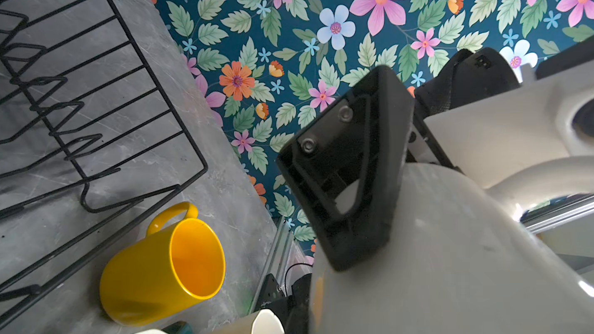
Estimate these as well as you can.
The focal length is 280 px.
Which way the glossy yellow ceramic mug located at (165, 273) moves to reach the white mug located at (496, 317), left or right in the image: right.
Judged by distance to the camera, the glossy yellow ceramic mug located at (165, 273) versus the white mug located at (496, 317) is farther.
